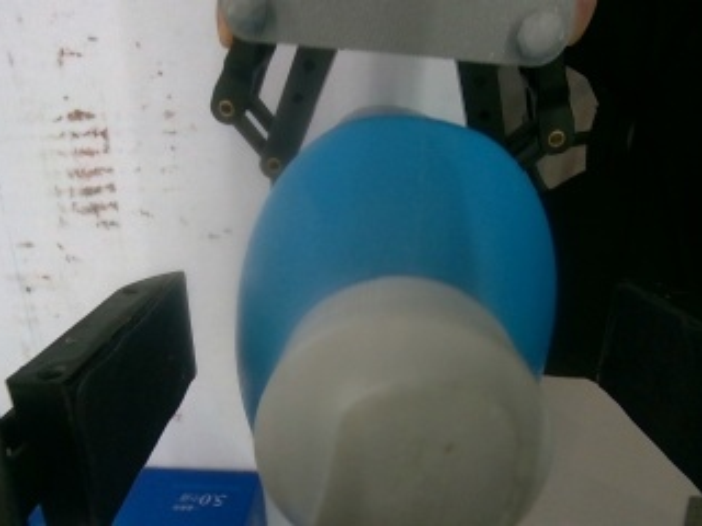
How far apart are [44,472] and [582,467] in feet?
2.944

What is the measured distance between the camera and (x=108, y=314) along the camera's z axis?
77 millimetres

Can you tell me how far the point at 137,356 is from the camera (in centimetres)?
7.5

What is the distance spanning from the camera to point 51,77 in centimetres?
28.4

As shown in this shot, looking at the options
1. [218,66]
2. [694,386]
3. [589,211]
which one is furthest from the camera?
[589,211]

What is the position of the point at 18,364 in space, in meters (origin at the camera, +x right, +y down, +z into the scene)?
(-0.234, 0.072, 0.330)

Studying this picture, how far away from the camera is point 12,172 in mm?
297

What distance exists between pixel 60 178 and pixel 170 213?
2.80 inches

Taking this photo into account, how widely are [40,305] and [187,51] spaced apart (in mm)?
196

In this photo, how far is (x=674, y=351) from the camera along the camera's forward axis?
7.7 centimetres

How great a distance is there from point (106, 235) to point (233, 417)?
0.156 metres

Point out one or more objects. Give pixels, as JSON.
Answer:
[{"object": "pale cap", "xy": [398, 404]}]

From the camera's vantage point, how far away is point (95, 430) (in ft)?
0.212

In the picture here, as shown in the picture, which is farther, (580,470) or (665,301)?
(580,470)

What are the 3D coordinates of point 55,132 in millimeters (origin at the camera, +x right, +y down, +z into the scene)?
(-183, -81, 292)

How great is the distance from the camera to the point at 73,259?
1.027 ft

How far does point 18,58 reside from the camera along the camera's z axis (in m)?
0.280

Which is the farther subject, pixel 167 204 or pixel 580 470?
pixel 580 470
